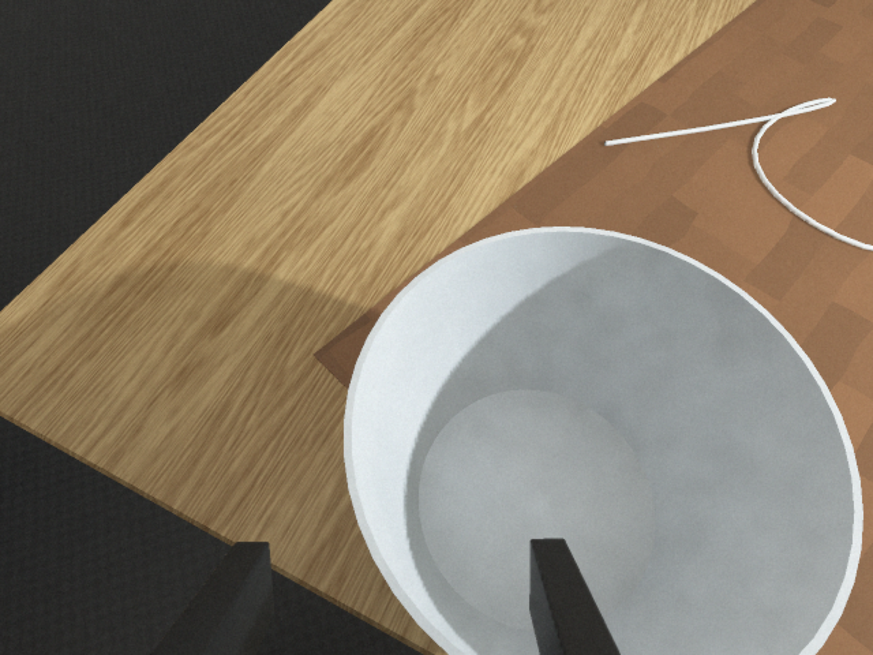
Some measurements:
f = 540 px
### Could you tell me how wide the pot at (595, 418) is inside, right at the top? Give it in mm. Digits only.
148

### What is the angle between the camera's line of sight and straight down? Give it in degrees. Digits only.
31

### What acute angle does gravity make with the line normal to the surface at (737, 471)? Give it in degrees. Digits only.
79

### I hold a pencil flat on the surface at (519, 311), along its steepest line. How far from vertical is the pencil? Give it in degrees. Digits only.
11

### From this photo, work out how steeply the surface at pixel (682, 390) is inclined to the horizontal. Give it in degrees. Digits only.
78

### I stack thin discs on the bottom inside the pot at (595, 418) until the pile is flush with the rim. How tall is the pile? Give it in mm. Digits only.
101

